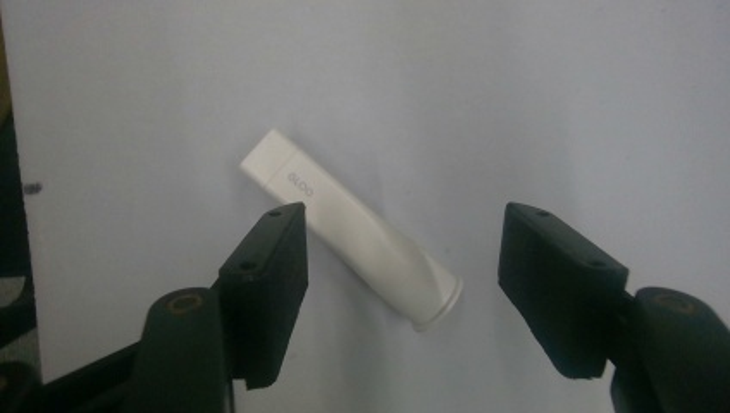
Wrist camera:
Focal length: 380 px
Q: Of point (123, 119) and point (617, 100), which has the smaller depth?
A: point (123, 119)
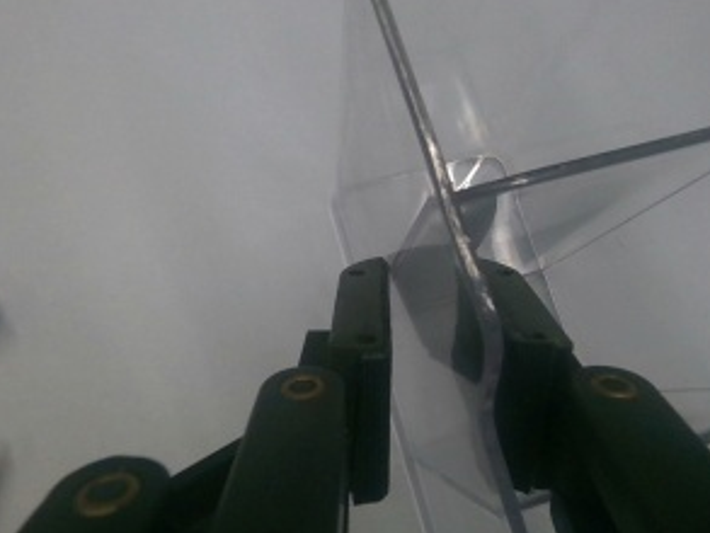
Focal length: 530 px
Q: Of point (69, 454) and point (485, 139), which has the smaller depth?
A: point (69, 454)
